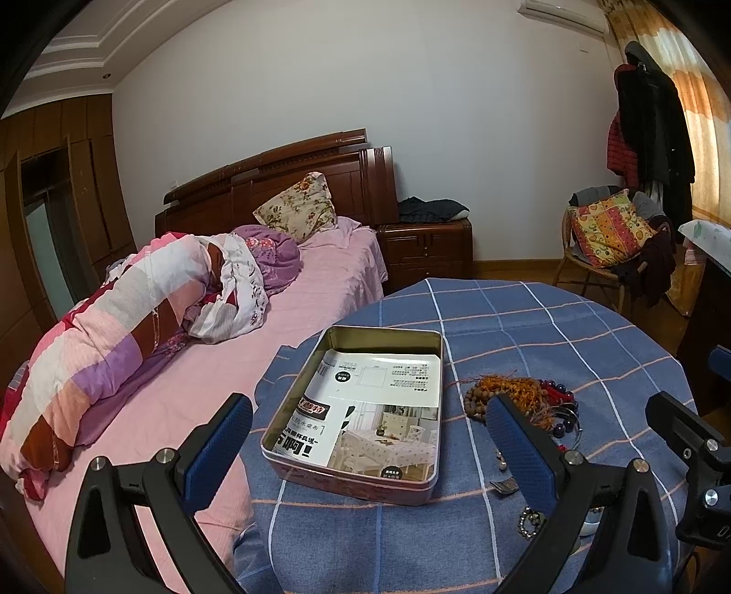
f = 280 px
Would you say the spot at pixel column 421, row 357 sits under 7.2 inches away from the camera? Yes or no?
no
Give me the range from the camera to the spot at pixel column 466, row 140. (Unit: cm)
The spot at pixel column 466, row 140 sits about 148.4 centimetres away.
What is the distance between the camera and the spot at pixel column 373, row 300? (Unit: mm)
I'd estimate 1192 millimetres.
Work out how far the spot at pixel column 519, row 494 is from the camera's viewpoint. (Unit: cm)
I'd estimate 18.0 centimetres.
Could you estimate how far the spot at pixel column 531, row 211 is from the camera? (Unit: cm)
About 164.6 centimetres from the camera.
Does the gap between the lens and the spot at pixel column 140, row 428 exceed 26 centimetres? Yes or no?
yes
